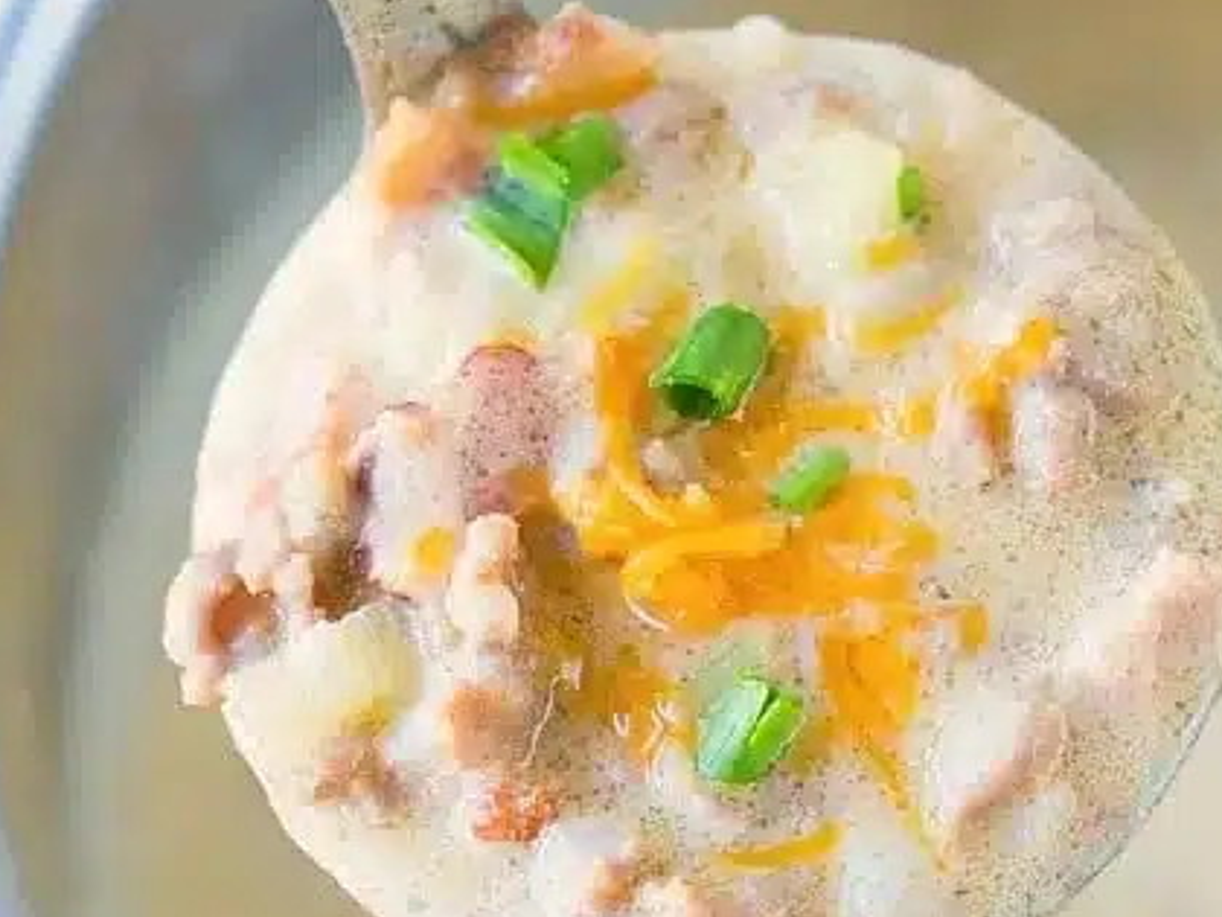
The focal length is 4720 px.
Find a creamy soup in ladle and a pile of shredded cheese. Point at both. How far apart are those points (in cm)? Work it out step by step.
Creamy soup in ladle: at (717, 522), depth ≈ 41.5 cm
Pile of shredded cheese: at (778, 557), depth ≈ 41.7 cm
Gap in the image plane ≈ 0.6 cm
Depth gap = 41.7 - 41.5 = 0.2 cm
Distance = √(gap in the image plane² + depth gap²) = √(0.6² + 0.2²) = 0.6 cm
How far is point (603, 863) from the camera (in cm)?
41.4
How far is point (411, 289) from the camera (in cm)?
43.5
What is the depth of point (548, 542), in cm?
42.2
